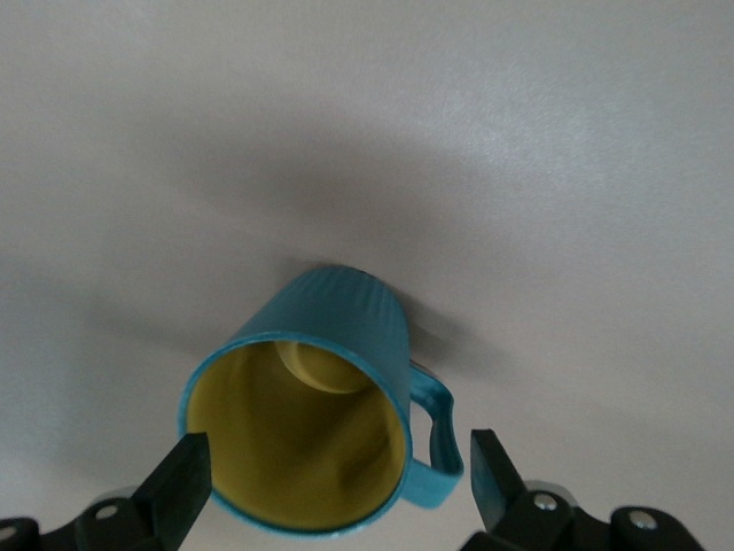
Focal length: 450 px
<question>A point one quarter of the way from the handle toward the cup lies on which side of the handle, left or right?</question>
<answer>left</answer>
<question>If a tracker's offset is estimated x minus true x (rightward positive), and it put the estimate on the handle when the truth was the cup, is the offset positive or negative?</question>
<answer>positive</answer>
